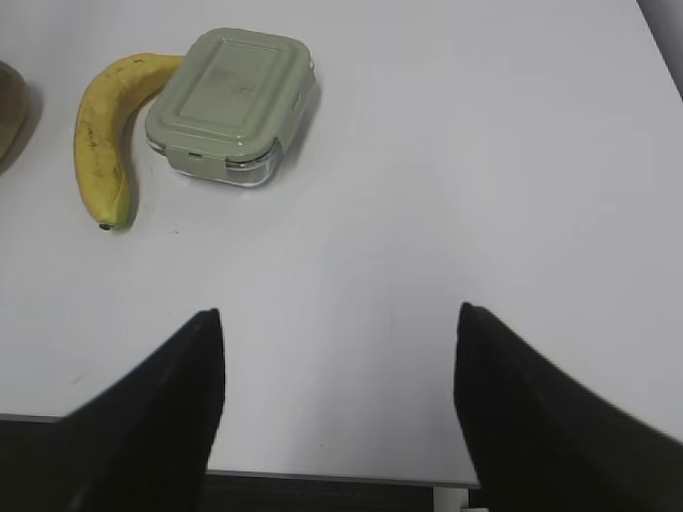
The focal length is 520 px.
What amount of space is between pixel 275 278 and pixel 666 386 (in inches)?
10.62

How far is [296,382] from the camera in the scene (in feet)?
1.12

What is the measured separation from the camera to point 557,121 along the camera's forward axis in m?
0.47

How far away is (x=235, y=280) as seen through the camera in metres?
0.39

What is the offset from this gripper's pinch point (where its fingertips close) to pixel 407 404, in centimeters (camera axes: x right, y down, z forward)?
(4.1, 8.2, 21.4)

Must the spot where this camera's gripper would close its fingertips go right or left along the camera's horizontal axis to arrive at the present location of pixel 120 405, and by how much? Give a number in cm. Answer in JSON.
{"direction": "left", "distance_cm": 3.3}

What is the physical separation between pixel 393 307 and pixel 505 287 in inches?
3.28

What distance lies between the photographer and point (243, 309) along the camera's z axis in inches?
14.64

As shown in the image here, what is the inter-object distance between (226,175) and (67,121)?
0.618 feet

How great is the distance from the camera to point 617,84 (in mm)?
496

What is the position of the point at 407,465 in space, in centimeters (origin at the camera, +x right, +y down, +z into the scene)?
(3.8, 13.7, 31.5)

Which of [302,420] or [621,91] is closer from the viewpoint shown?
[302,420]

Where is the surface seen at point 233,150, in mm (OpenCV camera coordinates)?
(-80, -62, 378)

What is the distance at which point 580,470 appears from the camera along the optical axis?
6.5 cm

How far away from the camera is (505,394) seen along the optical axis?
9.1 centimetres

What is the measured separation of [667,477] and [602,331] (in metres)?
0.33

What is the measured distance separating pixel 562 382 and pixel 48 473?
7.5 centimetres

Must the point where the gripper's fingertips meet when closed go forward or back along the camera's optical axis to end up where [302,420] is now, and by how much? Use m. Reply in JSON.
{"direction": "forward", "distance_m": 0.209}

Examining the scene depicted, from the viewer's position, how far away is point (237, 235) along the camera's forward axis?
407mm

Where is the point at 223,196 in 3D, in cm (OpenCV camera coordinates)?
(-9.8, -3.2, 42.8)

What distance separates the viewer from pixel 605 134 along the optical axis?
1.511ft

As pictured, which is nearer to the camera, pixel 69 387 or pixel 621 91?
pixel 69 387

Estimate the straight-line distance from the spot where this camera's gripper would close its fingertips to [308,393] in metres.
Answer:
0.23

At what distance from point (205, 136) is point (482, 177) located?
224 millimetres
